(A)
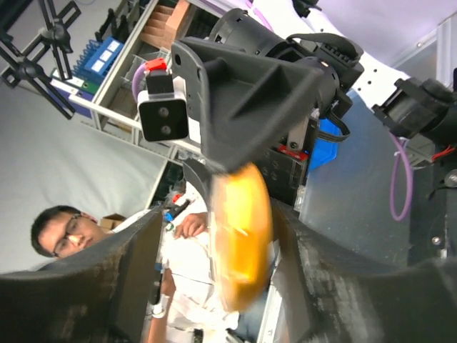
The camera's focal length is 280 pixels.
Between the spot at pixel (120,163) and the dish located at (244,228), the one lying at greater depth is the spot at pixel (120,163).
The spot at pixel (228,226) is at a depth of 0.10 meters.
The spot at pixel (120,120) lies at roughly 1.95 meters from the camera.
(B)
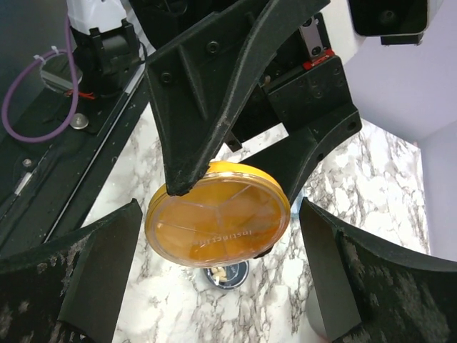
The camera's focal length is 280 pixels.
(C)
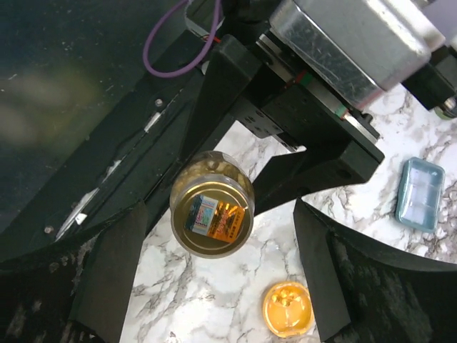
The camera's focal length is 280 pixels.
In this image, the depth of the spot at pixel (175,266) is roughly 0.40 meters.
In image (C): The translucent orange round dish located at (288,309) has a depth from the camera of 0.40 meters.
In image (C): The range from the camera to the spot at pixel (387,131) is 0.49 meters.
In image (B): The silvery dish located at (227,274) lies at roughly 0.45 meters from the camera.
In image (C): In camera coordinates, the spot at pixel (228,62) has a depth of 0.12 meters.
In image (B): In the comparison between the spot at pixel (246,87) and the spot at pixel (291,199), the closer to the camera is the spot at pixel (246,87).
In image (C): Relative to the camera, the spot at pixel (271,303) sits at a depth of 0.39 meters.
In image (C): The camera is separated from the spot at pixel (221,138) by 0.44 meters.
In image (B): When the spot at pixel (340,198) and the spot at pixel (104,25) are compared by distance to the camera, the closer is the spot at pixel (104,25).
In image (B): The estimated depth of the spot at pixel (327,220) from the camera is 0.11 meters.
